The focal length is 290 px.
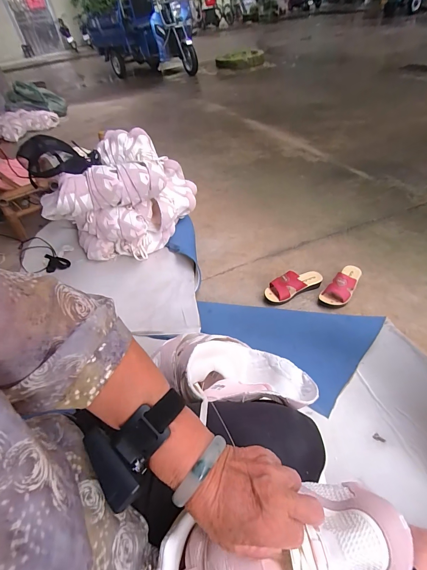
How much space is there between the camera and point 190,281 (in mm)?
1054

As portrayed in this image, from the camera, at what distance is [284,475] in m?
0.264

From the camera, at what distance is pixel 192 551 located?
0.913 ft

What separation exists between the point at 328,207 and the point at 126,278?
3.347ft

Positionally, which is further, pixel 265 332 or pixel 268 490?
pixel 265 332

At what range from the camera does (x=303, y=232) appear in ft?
4.263

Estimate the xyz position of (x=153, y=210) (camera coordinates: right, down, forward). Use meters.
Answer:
(-0.252, -0.310, 1.208)

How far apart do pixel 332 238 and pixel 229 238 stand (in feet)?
1.476

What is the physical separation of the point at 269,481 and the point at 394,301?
0.952 m

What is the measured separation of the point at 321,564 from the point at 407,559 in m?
0.076

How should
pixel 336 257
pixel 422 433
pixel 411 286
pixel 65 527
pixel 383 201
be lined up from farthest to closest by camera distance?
1. pixel 383 201
2. pixel 336 257
3. pixel 411 286
4. pixel 422 433
5. pixel 65 527

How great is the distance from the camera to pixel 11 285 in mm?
223

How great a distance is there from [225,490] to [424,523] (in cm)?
56.4

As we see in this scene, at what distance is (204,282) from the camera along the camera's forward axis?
3.606ft

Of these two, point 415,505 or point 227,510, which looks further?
point 415,505

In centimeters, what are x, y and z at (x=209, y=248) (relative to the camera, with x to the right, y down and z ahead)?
(-1.6, -16.0, 127.6)

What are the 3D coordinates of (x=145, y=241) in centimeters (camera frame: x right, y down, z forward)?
(-28.1, -18.1, 120.6)

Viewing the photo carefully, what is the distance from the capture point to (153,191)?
43.15 inches

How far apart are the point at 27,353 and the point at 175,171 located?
45.38 inches

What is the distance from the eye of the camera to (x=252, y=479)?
249 millimetres

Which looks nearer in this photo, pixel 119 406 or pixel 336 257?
pixel 119 406

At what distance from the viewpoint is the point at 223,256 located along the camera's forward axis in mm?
1223

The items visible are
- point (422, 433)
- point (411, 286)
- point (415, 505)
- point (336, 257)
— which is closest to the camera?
point (415, 505)
